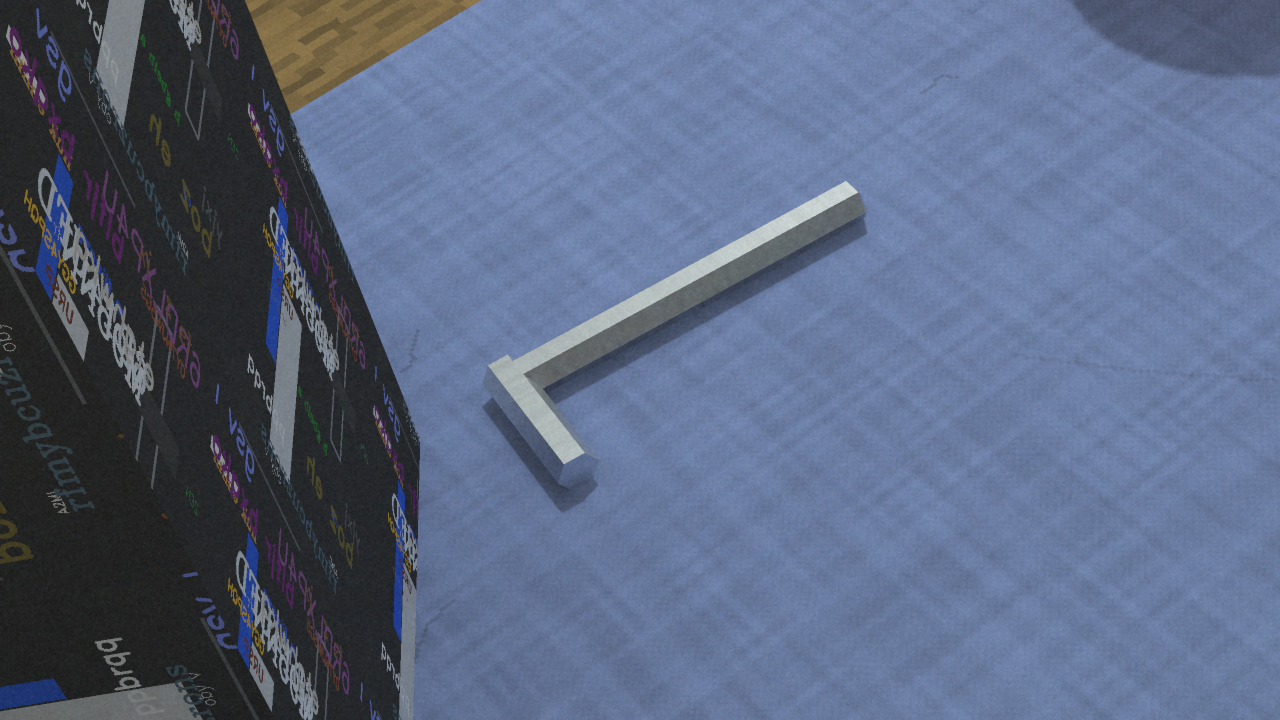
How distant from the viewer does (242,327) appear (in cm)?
26.9

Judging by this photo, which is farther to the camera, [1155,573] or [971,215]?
[971,215]

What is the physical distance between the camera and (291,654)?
266 millimetres

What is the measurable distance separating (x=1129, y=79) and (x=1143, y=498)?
9.0 cm

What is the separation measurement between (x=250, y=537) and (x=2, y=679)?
30mm

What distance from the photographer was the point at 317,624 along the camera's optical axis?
0.915 ft

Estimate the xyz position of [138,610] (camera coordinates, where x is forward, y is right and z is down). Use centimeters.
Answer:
(24.0, -5.2, 2.6)

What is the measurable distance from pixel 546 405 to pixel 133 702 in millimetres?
110

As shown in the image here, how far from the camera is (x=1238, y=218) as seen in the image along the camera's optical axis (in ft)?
1.17

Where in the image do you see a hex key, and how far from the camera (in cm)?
(646,319), 35.9 cm

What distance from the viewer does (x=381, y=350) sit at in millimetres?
340

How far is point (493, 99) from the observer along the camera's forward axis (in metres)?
0.41

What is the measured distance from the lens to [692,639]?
321mm

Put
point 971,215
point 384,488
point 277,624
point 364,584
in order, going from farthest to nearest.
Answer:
point 971,215 → point 384,488 → point 364,584 → point 277,624

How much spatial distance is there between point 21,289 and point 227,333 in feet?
0.18

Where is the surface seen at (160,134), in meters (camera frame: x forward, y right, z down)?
(0.250, -0.052, -0.024)

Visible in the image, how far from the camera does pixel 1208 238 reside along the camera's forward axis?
35.4cm

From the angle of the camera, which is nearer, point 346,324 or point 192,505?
point 192,505
